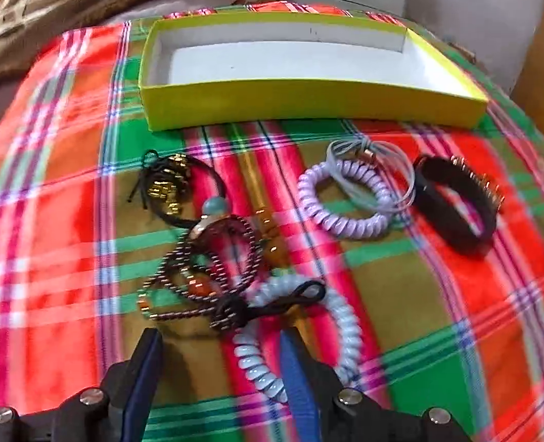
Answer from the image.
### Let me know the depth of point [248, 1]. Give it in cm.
Around 74.0 centimeters.

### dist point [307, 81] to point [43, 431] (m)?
Roughly 0.210 meters.

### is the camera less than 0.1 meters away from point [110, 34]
no

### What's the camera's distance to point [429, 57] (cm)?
About 27.7 centimeters from the camera.

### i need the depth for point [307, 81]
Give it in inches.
Estimated at 7.2 inches.

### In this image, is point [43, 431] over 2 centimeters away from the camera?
yes

